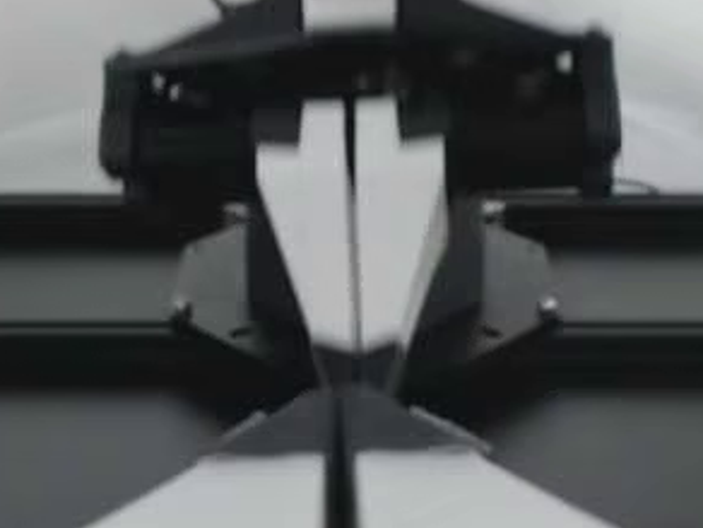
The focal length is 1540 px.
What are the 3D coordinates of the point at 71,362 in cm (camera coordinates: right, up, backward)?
(-14.0, -5.0, -76.9)

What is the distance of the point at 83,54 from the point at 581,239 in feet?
1.033

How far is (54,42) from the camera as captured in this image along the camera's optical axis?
3.024 feet

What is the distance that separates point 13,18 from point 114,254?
0.155 meters

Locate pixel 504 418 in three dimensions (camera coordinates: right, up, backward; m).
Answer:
(0.072, -0.073, -0.722)

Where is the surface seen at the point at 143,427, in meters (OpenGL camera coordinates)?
(-0.098, -0.077, -0.719)

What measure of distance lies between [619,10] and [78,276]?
35.2cm

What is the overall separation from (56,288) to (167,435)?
171 mm

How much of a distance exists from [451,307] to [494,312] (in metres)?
0.023

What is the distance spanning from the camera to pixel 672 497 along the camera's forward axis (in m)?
0.664

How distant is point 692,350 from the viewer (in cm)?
76.0

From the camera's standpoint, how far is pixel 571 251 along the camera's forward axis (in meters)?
0.878

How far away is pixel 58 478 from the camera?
68.5 centimetres

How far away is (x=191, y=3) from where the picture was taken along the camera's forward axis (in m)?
0.912

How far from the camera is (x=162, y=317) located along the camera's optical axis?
0.810 metres

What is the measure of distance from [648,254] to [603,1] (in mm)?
155

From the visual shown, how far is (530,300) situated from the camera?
0.791m

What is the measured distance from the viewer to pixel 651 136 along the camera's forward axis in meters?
0.948
